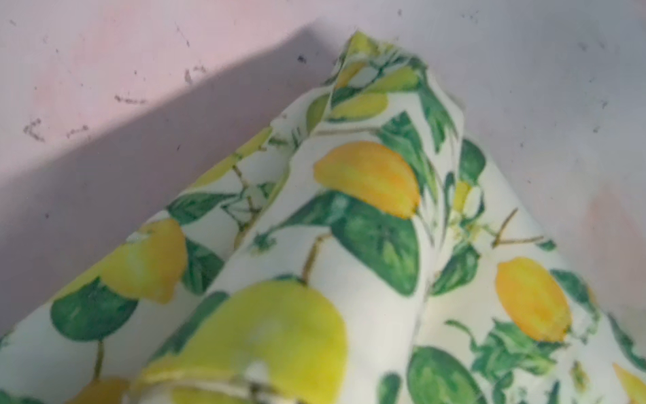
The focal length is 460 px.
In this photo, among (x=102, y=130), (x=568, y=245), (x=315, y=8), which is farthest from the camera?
(x=568, y=245)

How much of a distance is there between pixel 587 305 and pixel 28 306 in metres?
0.178

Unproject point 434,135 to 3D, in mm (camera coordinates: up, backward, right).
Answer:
(16, -128, 28)

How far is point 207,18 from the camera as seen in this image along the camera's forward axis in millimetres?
161

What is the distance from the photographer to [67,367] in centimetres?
9.3

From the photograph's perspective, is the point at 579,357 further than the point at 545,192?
No

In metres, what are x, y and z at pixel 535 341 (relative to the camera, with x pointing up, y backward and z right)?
(-0.039, -0.158, 0.062)

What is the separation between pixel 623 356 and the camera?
0.178m

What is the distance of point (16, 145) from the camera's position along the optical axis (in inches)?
4.58

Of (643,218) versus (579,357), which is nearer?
(579,357)

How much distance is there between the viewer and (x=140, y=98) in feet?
0.457

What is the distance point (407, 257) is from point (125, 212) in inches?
3.24

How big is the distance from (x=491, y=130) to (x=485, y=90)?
0.019 metres

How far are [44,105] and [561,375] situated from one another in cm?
17.5

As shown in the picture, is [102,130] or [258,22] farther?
[258,22]

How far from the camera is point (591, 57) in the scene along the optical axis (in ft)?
0.924

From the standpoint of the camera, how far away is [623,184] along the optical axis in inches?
10.20

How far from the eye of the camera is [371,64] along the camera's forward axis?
14.3cm

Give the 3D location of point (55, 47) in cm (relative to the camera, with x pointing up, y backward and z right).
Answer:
(4.6, -12.9, -8.5)

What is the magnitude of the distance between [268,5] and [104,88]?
2.95 inches

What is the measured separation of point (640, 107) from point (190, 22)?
25.7 centimetres

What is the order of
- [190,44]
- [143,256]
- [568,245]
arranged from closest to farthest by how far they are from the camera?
[143,256]
[190,44]
[568,245]

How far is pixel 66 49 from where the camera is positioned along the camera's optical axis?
5.14 inches
